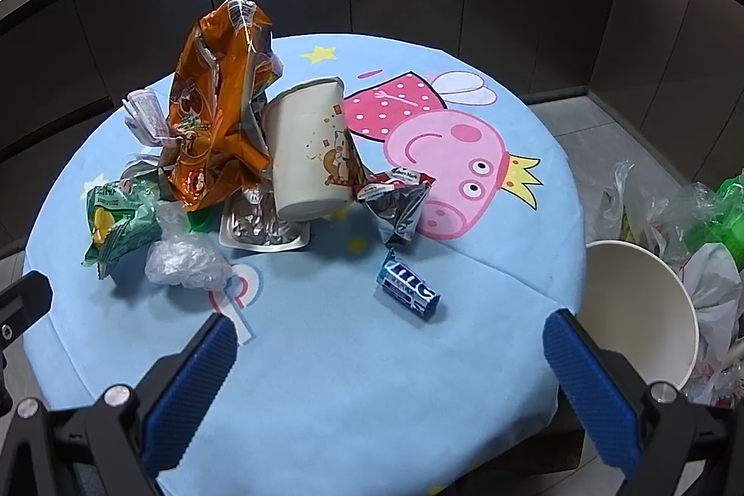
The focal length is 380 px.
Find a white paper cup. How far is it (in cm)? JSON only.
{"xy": [306, 149], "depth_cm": 22.7}
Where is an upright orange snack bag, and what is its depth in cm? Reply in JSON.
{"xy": [220, 106], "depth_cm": 23.6}
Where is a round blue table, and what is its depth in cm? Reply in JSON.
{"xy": [330, 413], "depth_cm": 18.7}
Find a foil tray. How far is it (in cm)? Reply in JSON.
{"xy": [263, 228], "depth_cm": 26.3}
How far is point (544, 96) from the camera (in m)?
1.38
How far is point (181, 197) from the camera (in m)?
0.27
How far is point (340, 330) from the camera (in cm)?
22.3
